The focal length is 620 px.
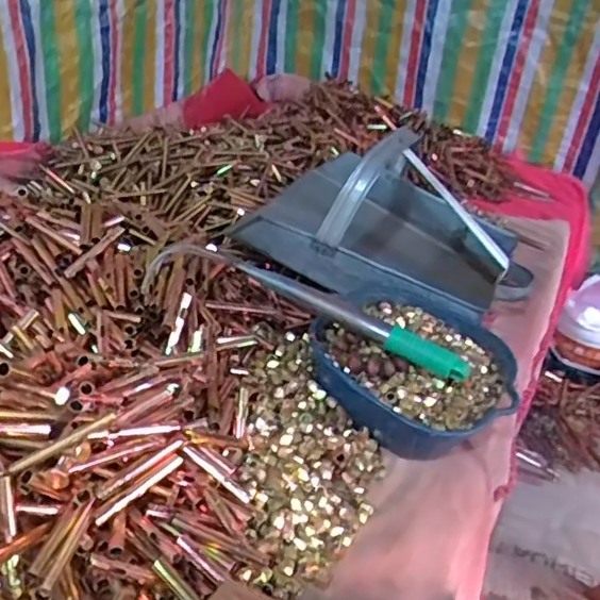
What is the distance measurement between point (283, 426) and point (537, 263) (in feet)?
2.436

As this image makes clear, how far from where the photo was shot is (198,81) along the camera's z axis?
168.2cm

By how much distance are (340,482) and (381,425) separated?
2.86 inches

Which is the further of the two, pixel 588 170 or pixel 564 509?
pixel 588 170

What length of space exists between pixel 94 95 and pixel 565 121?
3.975 feet

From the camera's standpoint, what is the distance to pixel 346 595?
20.12 inches

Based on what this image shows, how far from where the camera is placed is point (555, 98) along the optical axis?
166.0cm

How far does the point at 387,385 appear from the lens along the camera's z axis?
2.066 ft

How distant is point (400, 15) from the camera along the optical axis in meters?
1.549

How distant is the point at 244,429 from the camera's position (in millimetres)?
603

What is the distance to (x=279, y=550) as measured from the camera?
528 millimetres

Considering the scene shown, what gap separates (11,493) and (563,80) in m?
1.671

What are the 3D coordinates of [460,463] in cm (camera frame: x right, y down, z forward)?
(17.2, 17.6, 66.9)

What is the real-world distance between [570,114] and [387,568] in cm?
147.9

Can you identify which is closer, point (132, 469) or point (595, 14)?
point (132, 469)

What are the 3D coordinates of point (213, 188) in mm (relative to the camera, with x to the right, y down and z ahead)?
(-146, -187, 1042)

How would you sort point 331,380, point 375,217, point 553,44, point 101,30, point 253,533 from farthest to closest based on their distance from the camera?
point 553,44 → point 101,30 → point 375,217 → point 331,380 → point 253,533

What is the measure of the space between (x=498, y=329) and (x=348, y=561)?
1.745ft

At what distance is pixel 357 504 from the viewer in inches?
23.53

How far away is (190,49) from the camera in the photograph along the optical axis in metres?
1.565

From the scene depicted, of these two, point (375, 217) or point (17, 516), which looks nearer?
point (17, 516)

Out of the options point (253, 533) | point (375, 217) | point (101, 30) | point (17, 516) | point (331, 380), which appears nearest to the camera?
point (17, 516)

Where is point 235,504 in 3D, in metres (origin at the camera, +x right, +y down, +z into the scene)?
(-0.055, 0.174, 0.528)
